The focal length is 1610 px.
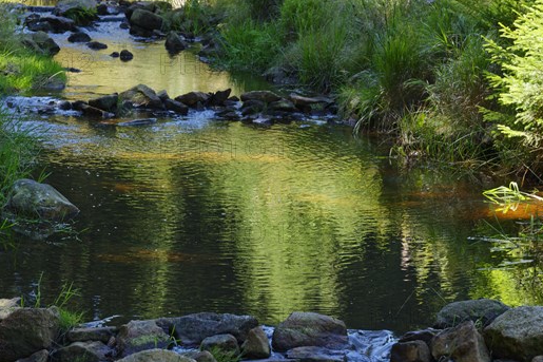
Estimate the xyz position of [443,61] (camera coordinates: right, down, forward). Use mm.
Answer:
(1754, -1216, 16482)

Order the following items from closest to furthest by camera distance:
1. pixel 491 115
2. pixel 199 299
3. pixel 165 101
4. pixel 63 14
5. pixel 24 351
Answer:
pixel 24 351
pixel 199 299
pixel 491 115
pixel 165 101
pixel 63 14

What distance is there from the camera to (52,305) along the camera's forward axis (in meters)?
8.41

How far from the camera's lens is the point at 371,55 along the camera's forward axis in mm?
19155

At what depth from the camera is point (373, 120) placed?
17405 millimetres

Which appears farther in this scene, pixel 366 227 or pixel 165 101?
pixel 165 101

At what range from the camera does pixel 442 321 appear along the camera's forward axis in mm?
7993

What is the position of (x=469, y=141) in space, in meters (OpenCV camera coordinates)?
(1.82, -0.36, 14.82)

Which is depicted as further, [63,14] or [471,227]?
[63,14]

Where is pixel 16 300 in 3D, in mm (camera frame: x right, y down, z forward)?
(-1279, 597, 8089)

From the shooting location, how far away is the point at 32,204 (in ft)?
36.6

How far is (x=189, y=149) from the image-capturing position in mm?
15245

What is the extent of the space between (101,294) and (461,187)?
18.2 feet

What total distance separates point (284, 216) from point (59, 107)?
6946mm

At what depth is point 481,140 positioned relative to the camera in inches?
582

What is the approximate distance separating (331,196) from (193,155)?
2365 mm

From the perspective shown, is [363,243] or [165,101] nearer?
[363,243]

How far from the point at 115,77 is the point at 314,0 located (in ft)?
10.0

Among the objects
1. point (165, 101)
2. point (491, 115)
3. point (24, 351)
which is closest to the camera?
point (24, 351)

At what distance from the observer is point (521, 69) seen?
497 inches

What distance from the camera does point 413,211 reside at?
12.3 metres

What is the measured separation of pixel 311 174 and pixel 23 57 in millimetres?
7694

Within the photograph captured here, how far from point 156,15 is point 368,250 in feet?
63.5
